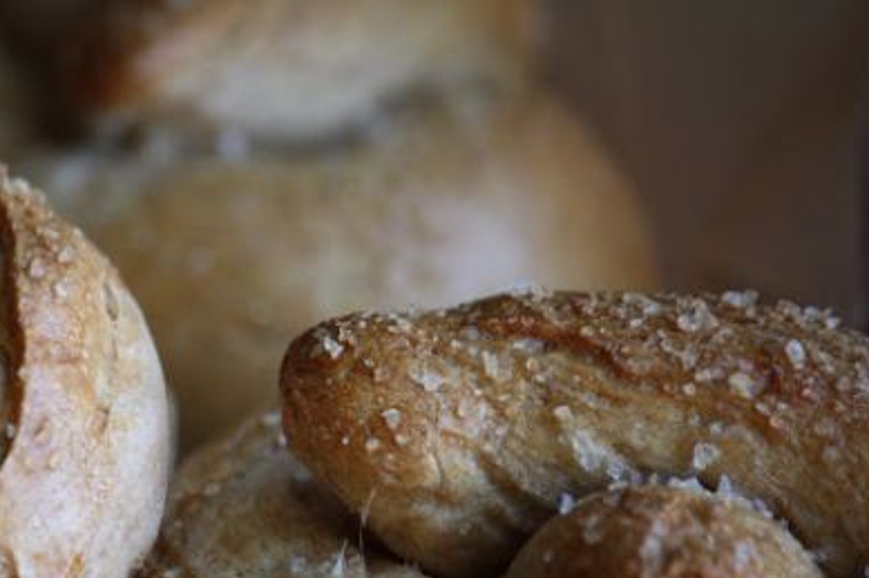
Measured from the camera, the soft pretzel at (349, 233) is 32.0 centimetres away.
